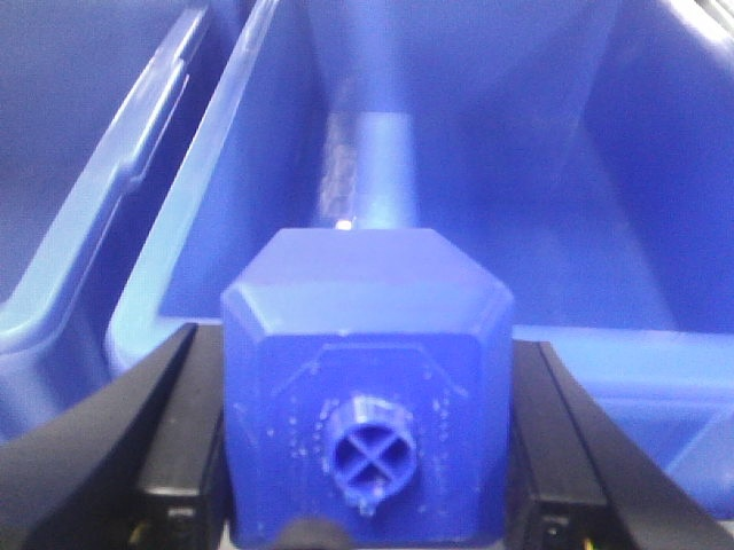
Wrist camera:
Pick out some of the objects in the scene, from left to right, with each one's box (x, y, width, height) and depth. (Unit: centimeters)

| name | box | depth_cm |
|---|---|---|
| blue plastic bin | [0, 0, 237, 442] | 51.5 |
| blue plastic bin | [108, 0, 626, 517] | 59.5 |

